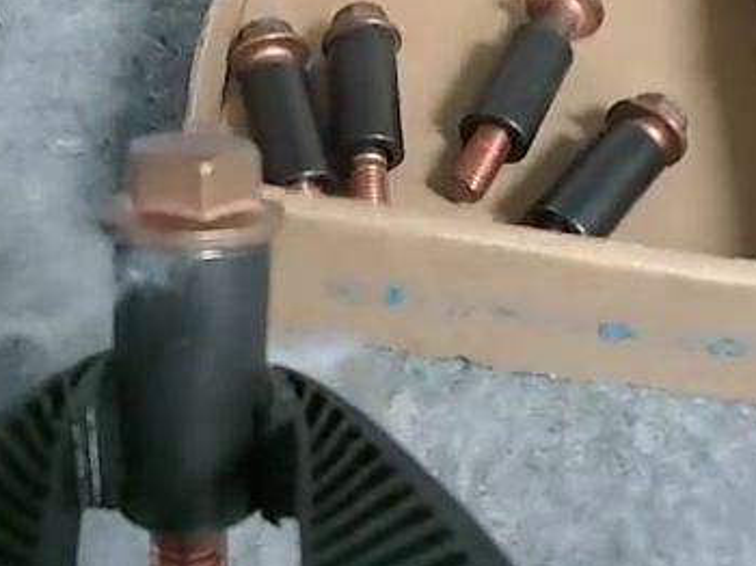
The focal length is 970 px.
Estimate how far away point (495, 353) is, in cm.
20.8
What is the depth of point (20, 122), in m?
0.247
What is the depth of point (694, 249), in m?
0.232
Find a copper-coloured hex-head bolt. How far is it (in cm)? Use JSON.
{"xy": [564, 3], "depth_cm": 25.4}
